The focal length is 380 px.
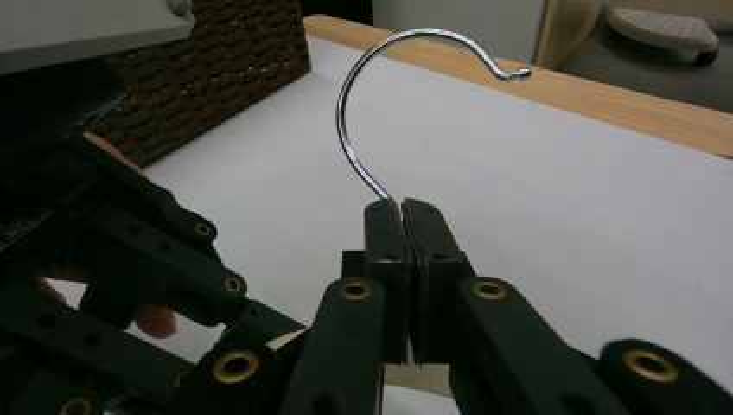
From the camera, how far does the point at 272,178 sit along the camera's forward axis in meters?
0.30

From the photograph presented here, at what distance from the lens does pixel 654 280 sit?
0.20 metres

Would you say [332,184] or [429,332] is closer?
[429,332]

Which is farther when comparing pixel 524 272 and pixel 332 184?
pixel 332 184

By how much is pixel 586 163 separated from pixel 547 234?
7.7 cm

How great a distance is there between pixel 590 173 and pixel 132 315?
0.914 ft

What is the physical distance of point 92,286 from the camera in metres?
0.12

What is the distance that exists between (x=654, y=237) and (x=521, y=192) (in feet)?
0.26

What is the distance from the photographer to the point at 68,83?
93 mm

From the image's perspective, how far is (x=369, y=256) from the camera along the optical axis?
81 mm

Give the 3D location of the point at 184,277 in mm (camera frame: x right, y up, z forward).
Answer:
(-57, -22, 118)

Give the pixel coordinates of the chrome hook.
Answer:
[343, 114]

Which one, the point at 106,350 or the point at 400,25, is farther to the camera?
the point at 400,25

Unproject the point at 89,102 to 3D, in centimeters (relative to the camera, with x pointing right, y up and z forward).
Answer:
(-7.1, 2.7, 9.6)

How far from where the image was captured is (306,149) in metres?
0.32

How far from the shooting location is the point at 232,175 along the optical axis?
1.000 feet

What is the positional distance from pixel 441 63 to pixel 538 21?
1062 millimetres

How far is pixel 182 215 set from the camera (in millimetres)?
125
